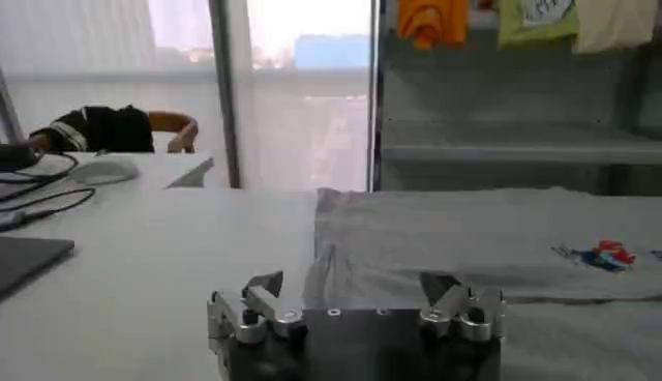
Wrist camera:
Question: Determine the additional camera distance of the point at 576,177 over the point at 51,221. Give it in feet. Just the number.
Answer: 3.0

Question: what depth is the point at 380,198 at
Give it in feet. Just the number.
Answer: 1.6

Question: How long would a straight line from the point at 67,142 to the point at 380,198 be? Give it in feet. Just the number.
Answer: 4.6

Question: Distance, the point at 628,101 to the point at 354,135? Give it in feet. Just the number.
Answer: 3.5

